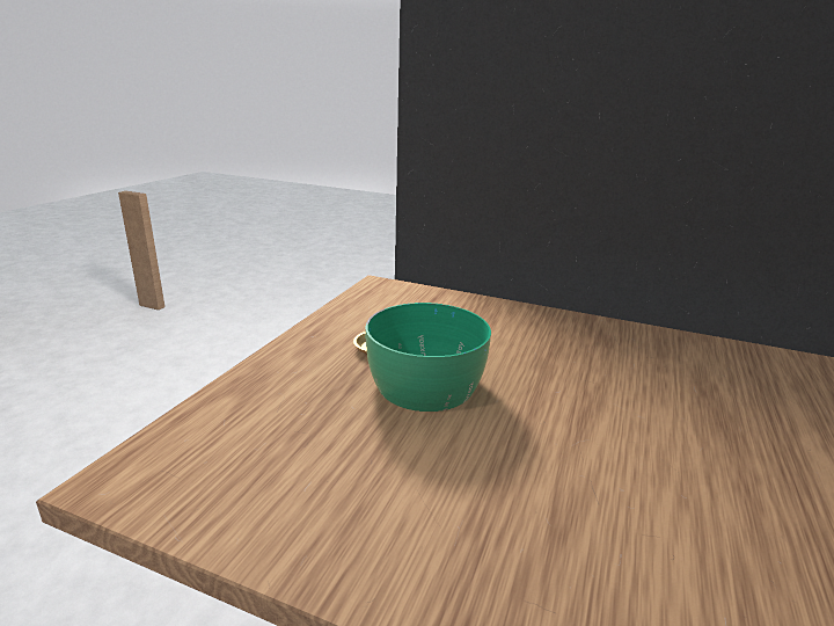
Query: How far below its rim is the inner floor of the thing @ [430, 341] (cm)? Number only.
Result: 8.1
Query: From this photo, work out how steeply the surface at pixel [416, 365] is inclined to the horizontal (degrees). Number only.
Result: 89
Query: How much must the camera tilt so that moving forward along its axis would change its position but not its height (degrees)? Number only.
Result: 24
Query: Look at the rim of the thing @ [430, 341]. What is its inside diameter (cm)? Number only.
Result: 15.5
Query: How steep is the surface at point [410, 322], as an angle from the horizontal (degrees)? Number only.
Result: 85
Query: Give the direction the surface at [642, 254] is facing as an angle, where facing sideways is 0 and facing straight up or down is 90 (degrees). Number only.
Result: 0
